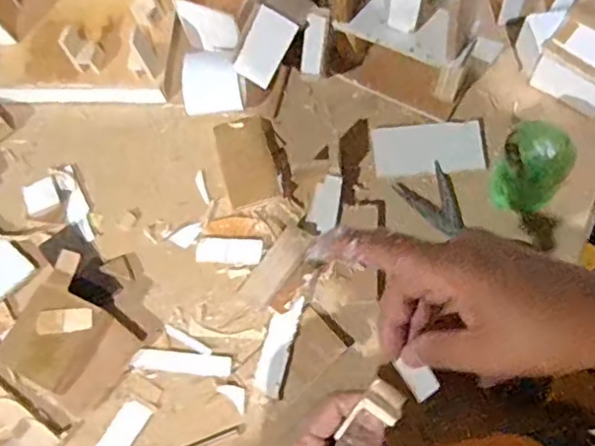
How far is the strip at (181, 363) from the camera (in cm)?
49.4
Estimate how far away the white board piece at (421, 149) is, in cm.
55.3
